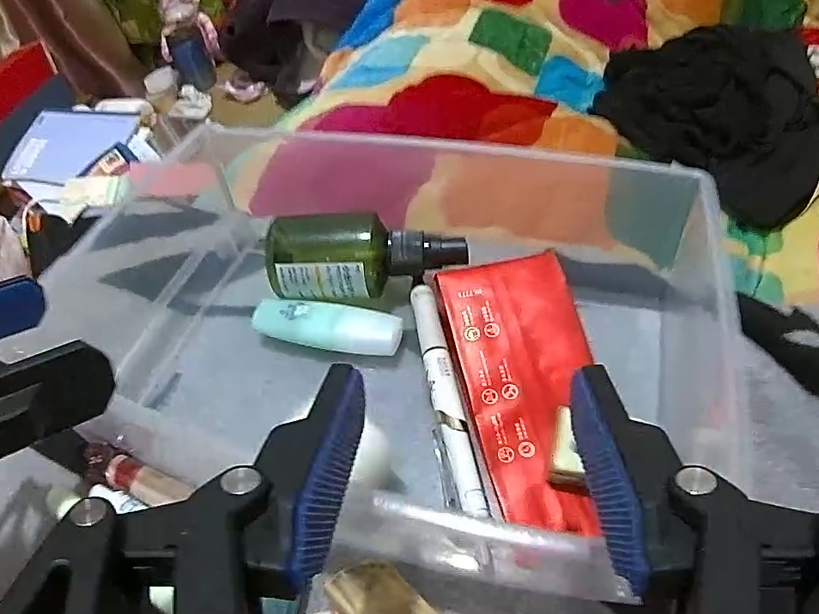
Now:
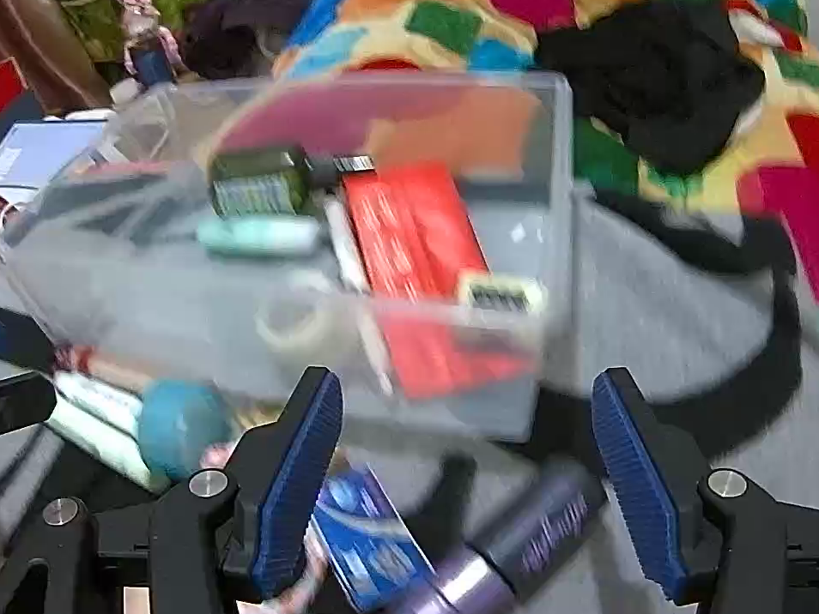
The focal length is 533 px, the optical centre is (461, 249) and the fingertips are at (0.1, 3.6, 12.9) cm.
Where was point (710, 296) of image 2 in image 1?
out of view
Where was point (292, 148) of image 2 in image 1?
[370, 224]
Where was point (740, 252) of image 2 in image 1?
out of view
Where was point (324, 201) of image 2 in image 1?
[411, 294]
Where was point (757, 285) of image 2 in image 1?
out of view
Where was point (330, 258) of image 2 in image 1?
[416, 366]
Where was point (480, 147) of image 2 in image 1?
[590, 228]
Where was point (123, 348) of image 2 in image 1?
[166, 463]
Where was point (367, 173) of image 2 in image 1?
[462, 264]
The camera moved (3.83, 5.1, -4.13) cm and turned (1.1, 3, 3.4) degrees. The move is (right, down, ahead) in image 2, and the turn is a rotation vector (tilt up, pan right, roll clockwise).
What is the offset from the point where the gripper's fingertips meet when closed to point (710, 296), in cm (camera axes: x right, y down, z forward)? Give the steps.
Match in image 1: out of view, so can't triangulate
Estimated depth ≈ 22.4 cm
Right of the camera ≈ 11.4 cm
Down from the camera ≈ 2.1 cm
From the fingertips = (right, down, depth) - fingertips = (11.4, 2.1, 22.4) - (0.1, 3.6, 12.9) = (11.3, -1.5, 9.5) cm
If I closed now, would that point be between the fingertips? no
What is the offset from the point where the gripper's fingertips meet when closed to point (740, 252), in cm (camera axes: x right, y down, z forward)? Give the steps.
Match in image 1: out of view, so can't triangulate
Estimated depth ≈ 23.4 cm
Right of the camera ≈ 13.6 cm
Down from the camera ≈ 0.1 cm
From the fingertips = (right, down, depth) - fingertips = (13.6, 0.1, 23.4) - (0.1, 3.6, 12.9) = (13.5, -3.5, 10.5) cm
If I closed now, would that point be between the fingertips? no
